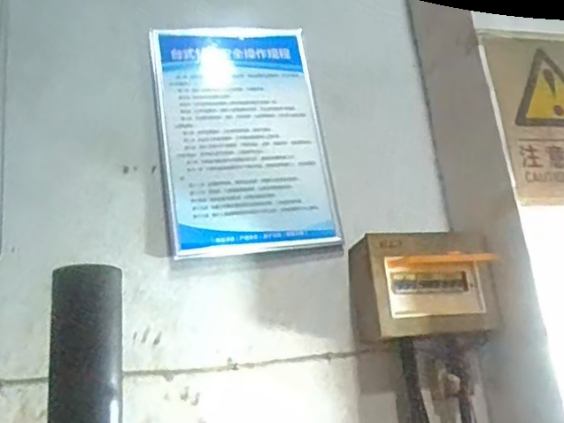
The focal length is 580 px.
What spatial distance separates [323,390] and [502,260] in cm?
50.9

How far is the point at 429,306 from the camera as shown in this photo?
132.6 cm

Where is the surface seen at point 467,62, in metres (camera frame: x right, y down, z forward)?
(0.455, -0.365, 1.424)

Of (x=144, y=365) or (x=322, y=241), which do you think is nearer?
(x=144, y=365)

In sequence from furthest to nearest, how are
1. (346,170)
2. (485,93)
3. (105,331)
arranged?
(346,170)
(485,93)
(105,331)

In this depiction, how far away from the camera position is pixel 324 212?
4.762 ft

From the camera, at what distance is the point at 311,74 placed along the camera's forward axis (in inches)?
62.90

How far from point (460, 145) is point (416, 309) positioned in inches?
17.88

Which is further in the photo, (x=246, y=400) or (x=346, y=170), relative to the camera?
(x=346, y=170)

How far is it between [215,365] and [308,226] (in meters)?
0.394

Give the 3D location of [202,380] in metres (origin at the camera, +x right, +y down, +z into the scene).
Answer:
(-0.176, 0.375, 1.287)

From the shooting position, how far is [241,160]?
1446 mm

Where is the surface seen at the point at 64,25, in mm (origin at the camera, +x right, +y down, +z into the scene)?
(-536, -459, 1430)

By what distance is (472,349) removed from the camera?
135.0 cm

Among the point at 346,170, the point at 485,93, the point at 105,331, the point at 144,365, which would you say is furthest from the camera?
the point at 346,170

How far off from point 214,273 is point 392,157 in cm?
58.2

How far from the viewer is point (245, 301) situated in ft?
4.460

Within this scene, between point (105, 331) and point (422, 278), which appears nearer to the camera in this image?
point (105, 331)

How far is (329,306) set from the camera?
138.2cm

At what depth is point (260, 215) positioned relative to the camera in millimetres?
1418

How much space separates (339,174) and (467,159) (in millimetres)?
324

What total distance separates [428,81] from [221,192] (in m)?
0.660

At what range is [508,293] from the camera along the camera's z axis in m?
1.336
